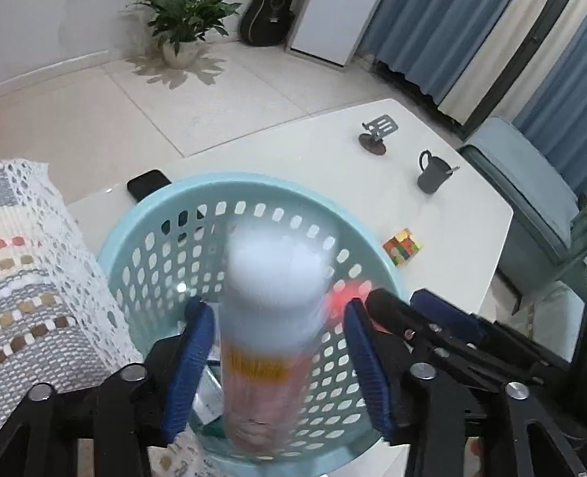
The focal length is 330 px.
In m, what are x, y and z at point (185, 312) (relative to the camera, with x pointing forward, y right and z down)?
(0.422, -0.145, 0.101)

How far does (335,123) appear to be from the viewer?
950 millimetres

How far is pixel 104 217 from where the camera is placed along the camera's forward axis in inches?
19.45

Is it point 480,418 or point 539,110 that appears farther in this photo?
point 539,110

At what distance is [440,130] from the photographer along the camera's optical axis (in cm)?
220.6

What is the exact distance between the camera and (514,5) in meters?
1.424

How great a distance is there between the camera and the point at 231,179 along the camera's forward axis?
310 millimetres

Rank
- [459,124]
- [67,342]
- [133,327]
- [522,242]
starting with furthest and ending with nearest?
[459,124] → [522,242] → [133,327] → [67,342]

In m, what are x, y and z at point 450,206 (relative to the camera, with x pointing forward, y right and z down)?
(0.912, 0.472, -0.093)

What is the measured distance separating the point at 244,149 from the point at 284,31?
6.348 feet

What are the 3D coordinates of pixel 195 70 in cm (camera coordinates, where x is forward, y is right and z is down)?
(162.5, -54.2, -94.2)

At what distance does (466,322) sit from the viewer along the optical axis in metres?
0.191

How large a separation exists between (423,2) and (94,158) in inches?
95.25

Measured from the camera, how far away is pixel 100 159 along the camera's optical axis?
1069mm

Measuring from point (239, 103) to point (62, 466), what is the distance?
1699 millimetres

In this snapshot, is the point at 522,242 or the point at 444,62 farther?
the point at 444,62

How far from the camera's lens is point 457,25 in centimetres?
180.6

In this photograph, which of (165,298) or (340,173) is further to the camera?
(340,173)

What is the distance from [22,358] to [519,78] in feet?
8.553

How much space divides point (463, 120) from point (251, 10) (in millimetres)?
1748

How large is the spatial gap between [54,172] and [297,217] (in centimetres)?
109.1

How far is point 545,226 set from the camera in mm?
1147

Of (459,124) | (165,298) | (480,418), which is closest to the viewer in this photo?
(480,418)
